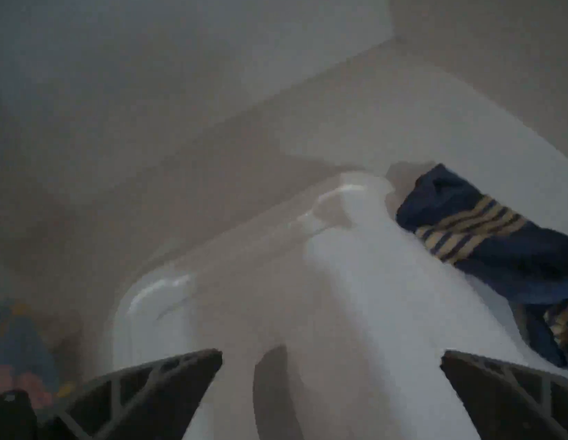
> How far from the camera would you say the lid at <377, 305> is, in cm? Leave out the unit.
23.6
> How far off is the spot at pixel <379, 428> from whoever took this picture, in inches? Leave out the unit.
7.3
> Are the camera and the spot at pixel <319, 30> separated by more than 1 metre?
No.
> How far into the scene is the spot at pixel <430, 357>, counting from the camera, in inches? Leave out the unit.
7.8
